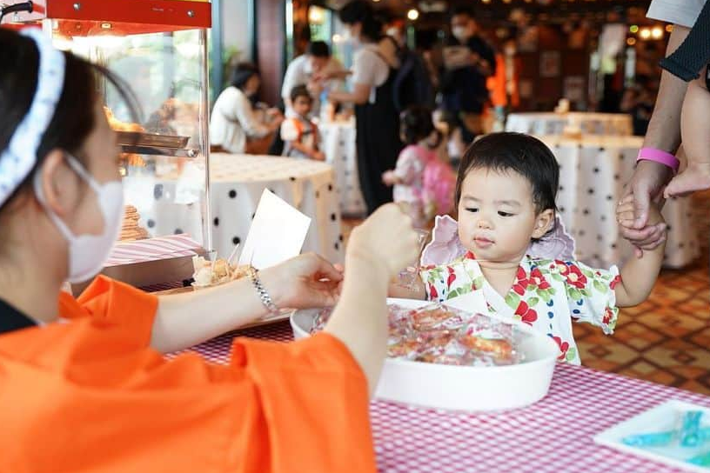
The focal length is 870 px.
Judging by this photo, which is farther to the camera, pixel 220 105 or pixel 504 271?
pixel 220 105

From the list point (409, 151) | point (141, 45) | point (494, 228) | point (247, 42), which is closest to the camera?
point (494, 228)

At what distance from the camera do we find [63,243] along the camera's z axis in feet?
3.38

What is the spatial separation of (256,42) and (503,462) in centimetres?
1374

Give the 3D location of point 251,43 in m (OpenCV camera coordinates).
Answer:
(-1.69, -3.16, 14.21)

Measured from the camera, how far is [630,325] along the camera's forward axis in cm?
502

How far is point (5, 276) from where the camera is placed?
1007mm

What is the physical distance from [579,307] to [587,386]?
601 mm

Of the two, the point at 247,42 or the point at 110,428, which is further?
the point at 247,42

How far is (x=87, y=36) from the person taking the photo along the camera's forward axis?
7.45 feet

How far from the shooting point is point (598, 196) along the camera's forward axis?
6.39 meters

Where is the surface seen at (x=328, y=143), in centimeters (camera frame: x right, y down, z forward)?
(-29, -100, 931)

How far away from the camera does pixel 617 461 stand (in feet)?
3.59

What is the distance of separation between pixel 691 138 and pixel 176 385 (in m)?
1.27

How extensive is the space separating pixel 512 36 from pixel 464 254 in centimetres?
2154

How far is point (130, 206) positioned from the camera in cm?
229

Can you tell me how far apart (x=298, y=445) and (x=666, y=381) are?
3.43m

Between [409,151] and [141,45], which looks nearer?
[141,45]

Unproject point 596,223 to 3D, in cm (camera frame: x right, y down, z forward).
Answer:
(177, -10, 641)

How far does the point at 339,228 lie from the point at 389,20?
14.6 metres

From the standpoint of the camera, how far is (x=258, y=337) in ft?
5.36

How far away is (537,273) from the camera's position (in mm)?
1957

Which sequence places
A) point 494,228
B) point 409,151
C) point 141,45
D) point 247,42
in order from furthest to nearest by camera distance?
point 247,42
point 409,151
point 141,45
point 494,228
